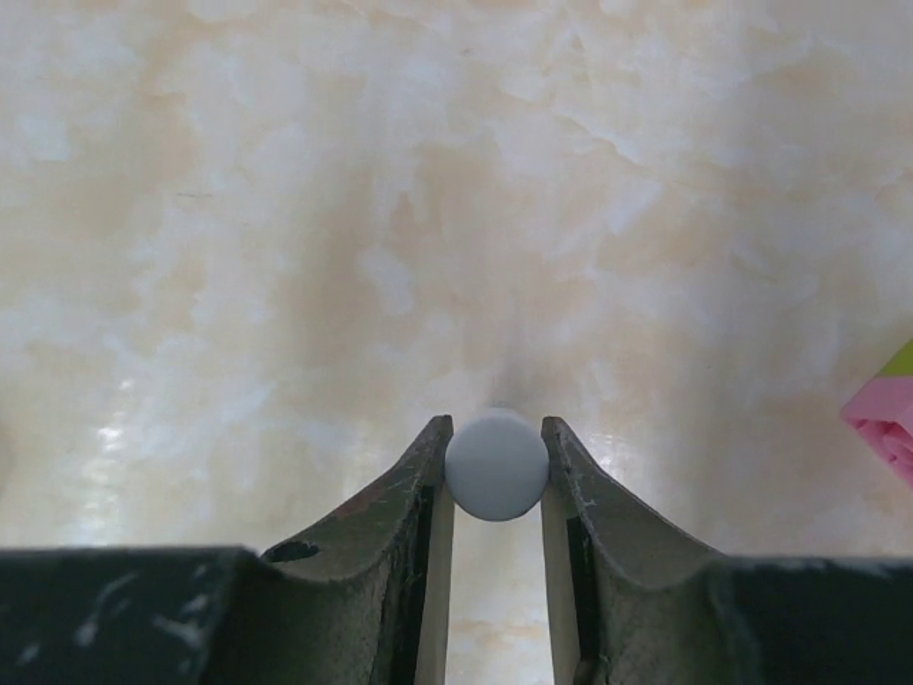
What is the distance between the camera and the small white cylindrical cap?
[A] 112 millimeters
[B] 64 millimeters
A
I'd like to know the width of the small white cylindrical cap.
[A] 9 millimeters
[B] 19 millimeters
B
